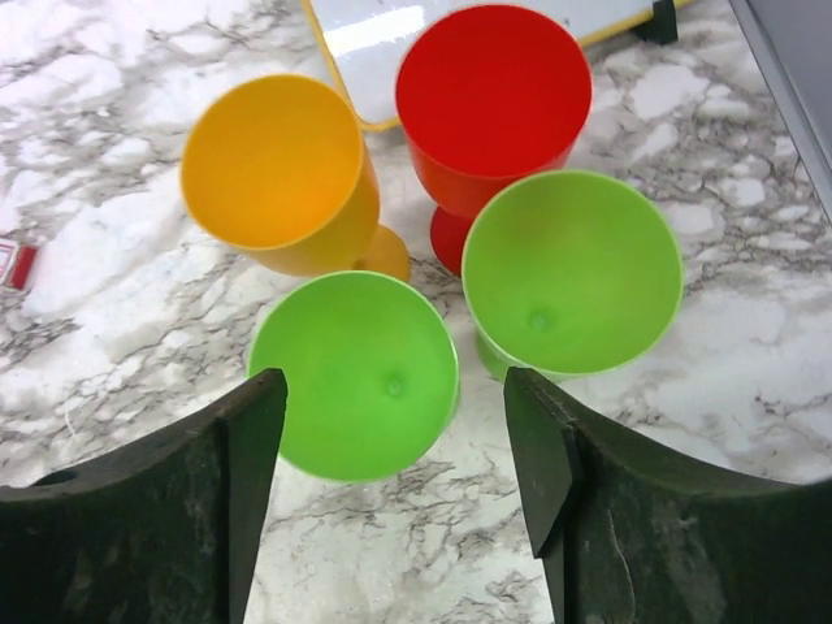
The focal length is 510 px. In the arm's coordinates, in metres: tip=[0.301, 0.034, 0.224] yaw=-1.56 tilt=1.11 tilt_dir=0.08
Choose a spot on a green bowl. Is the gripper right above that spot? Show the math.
Green bowl: at (362, 347)
Spot straight below the gripper: (444, 408)
Gap right in the picture ≈ -0.036 m
Gap up in the picture ≈ 0.027 m
Picture right, in the arm's axes = (cos(yaw), sin(yaw)) = (cos(-1.56), sin(-1.56)) = (0.011, -1.000)
Picture up, in the arm's axes = (-sin(yaw), cos(yaw)) = (1.000, 0.011)
Move = gap right * picture right + gap up * picture up = -0.036 * (0.011, -1.000) + 0.027 * (1.000, 0.011) = (0.027, 0.036) m
Target = tip + move = (0.301, 0.034) + (0.027, 0.036) = (0.328, 0.070) m
Length of the move = sqrt(0.027^2 + 0.036^2) = 0.045 m
Lined up (within 0.02 m)? 0.045 >= 0.02, so no
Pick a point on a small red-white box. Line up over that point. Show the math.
Small red-white box: at (16, 256)
Spot straight below the gripper: (444, 408)
Gap right in the picture ≈ -0.332 m
Gap up in the picture ≈ 0.120 m
Picture right, in the arm's axes = (cos(yaw), sin(yaw)) = (cos(-1.56), sin(-1.56)) = (0.011, -1.000)
Picture up, in the arm's axes = (-sin(yaw), cos(yaw)) = (1.000, 0.011)
Move = gap right * picture right + gap up * picture up = -0.332 * (0.011, -1.000) + 0.120 * (1.000, 0.011) = (0.116, 0.333) m
Target = tip + move = (0.301, 0.034) + (0.116, 0.333) = (0.417, 0.367) m
Length of the move = sqrt(0.116^2 + 0.333^2) = 0.353 m
Lined up before the move (within 0.02 m)? 0.353 >= 0.02, so no
